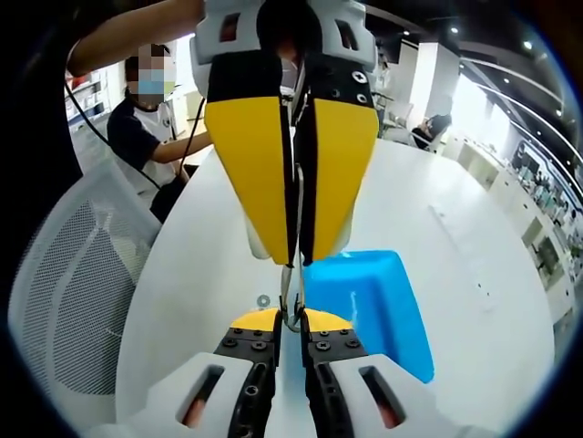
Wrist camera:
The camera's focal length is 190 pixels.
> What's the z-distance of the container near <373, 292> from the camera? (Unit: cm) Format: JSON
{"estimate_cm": 22.7}
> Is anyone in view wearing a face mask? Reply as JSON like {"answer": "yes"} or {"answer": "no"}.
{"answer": "yes"}
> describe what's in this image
A fisheye view of two yellow-and-black grippers meeting tip to tip over a white table with a blue bin and a grey mesh basket, with people in an office or lab behind.
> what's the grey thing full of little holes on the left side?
It's a plastic mesh basket.
